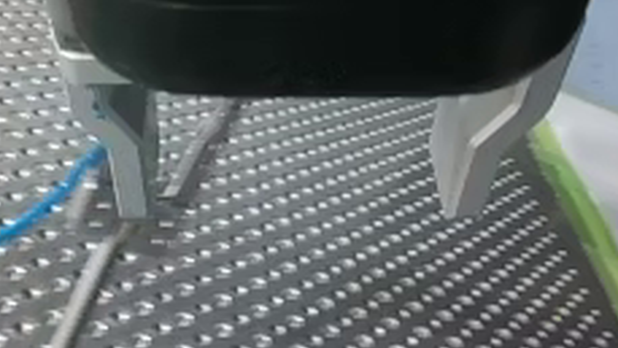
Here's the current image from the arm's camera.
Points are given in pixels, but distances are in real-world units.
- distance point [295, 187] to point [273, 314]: 12.5 centimetres
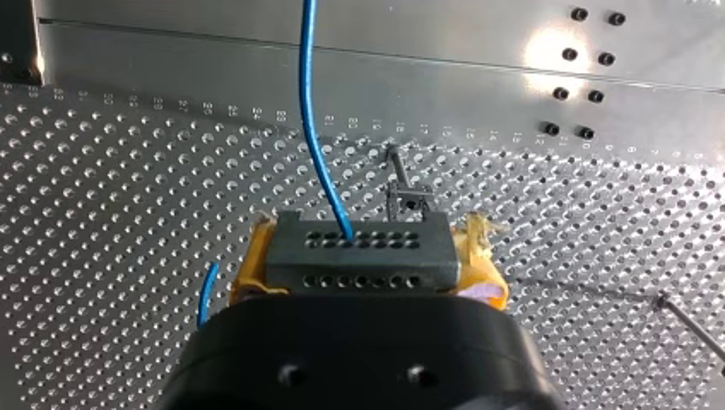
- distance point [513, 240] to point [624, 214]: 10.0 centimetres
